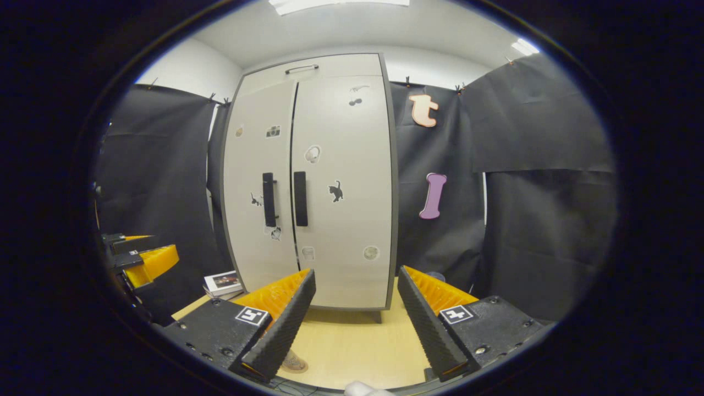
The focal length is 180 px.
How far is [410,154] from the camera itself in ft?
3.093

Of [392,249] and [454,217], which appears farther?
[454,217]

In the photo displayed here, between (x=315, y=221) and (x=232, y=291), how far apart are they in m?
0.584

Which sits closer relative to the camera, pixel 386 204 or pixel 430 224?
pixel 386 204

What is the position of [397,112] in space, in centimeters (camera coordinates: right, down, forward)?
(27.4, -62.1, 92.1)

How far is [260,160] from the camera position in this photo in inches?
16.95

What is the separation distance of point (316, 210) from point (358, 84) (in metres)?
0.410

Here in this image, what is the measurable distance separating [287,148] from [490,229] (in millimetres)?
1127

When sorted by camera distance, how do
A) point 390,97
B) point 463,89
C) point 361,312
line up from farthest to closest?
point 463,89
point 361,312
point 390,97

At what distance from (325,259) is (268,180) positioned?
283mm

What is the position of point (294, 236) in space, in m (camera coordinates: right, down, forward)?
(-0.155, 0.103, 0.447)

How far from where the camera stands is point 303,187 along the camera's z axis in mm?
408

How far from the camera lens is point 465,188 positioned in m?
0.928

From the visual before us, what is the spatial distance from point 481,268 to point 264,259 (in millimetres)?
1229

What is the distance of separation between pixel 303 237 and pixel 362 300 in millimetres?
282

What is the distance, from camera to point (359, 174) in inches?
16.40

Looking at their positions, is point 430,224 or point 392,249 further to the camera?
point 430,224

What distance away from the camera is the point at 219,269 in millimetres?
1005

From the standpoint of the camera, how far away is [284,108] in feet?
1.348

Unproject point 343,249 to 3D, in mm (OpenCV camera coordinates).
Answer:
(-23, 138, 436)

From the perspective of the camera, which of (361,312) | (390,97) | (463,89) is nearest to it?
(390,97)

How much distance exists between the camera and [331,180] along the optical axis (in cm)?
41.5

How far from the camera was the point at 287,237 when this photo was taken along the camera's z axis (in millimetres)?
447
